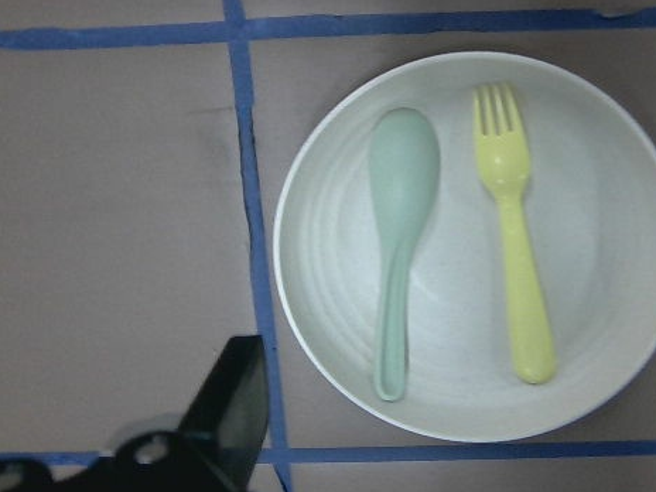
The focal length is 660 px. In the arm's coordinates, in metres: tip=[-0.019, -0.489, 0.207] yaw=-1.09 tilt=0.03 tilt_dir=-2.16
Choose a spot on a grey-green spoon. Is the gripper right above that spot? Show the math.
Grey-green spoon: pixel (402, 144)
Spot straight below the gripper: (442, 181)
Error right in the picture ≈ -0.020 m
Error up in the picture ≈ 0.020 m
Picture right, in the arm's axes = (cos(yaw), sin(yaw)) = (cos(-1.09), sin(-1.09)) = (0.462, -0.887)
Picture up, in the arm's axes = (-sin(yaw), cos(yaw)) = (0.887, 0.462)
Move = error right × picture right + error up × picture up = -0.020 × (0.462, -0.887) + 0.020 × (0.887, 0.462) = (0.009, 0.027) m
Goal = tip + move = (-0.019, -0.489) + (0.009, 0.027) = (-0.010, -0.462) m
Length of the move = √(0.009² + 0.027²) = 0.028 m
Lined up (within 0.02 m)? 0.028 ≥ 0.02, so no
